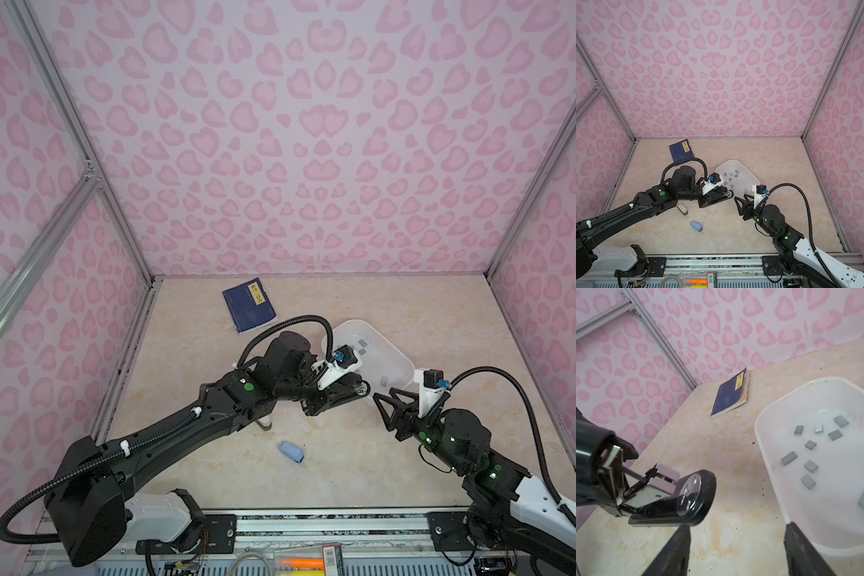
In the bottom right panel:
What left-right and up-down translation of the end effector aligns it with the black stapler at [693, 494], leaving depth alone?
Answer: 2.7 cm to the left and 0.3 cm up.
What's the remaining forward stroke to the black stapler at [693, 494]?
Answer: 2.3 cm.
